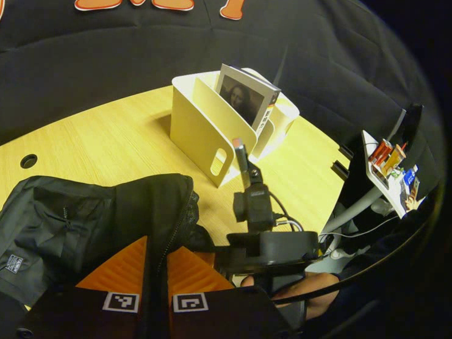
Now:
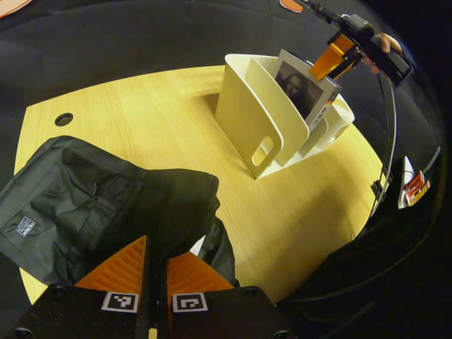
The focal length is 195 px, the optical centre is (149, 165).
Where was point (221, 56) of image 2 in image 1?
[168, 79]
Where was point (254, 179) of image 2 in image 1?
[217, 187]
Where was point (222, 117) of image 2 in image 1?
[177, 137]
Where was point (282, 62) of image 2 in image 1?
[224, 76]
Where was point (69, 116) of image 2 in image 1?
[33, 157]
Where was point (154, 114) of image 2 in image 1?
[112, 143]
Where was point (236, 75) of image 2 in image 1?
[184, 96]
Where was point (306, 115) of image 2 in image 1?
[252, 121]
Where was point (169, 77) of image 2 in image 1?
[121, 106]
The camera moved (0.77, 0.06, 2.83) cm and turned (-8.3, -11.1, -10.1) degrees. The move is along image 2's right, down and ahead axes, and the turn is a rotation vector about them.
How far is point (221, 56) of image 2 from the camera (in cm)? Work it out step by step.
In image 1: (168, 79)
Lens distortion: too large to triangulate
Depth ~ 57.7 cm
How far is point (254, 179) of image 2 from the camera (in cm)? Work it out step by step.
In image 1: (217, 187)
Lens distortion: too large to triangulate
Depth ~ 38.3 cm
